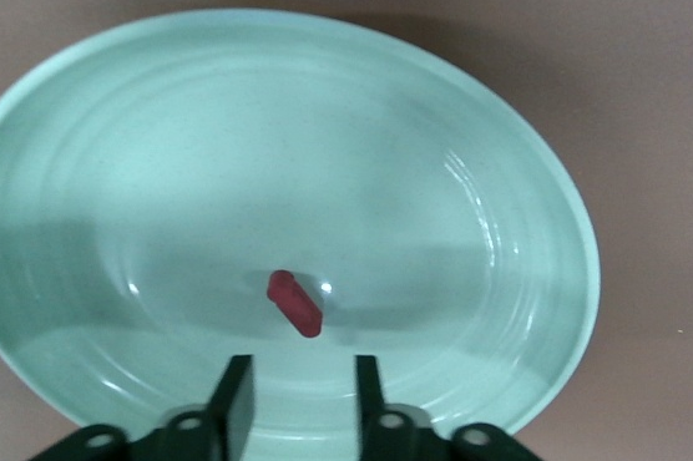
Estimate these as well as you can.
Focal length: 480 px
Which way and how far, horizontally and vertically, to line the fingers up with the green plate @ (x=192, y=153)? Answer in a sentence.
Lining the jaws up with the green plate @ (x=192, y=153) requires a translation of 0.031 m left and 0.077 m up.
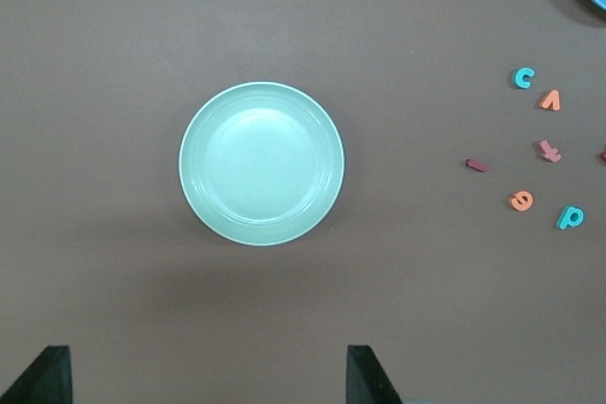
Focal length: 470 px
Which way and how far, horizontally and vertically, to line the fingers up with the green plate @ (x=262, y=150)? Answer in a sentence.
Lining the jaws up with the green plate @ (x=262, y=150) requires a translation of 0.037 m right and 0.061 m up.
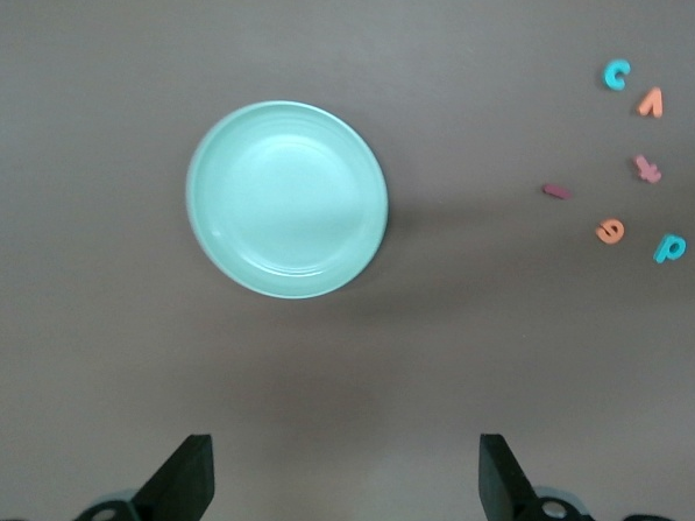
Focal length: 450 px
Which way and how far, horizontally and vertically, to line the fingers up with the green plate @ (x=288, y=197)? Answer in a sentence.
Lining the jaws up with the green plate @ (x=288, y=197) requires a translation of 0.081 m left and 0.113 m up.
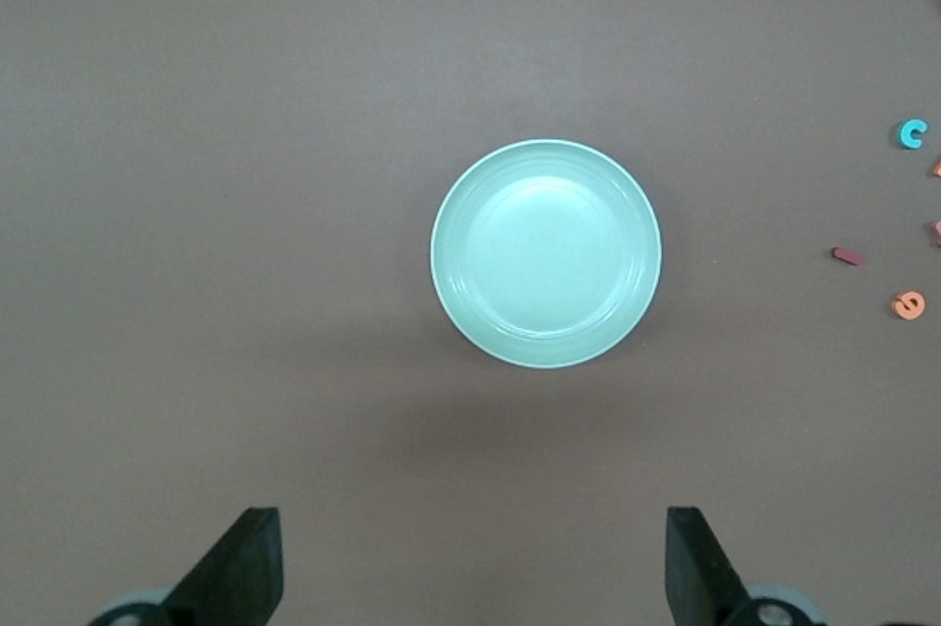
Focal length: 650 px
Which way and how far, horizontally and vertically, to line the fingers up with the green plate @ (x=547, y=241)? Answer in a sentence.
Lining the jaws up with the green plate @ (x=547, y=241) requires a translation of 0.037 m right and 0.055 m up.
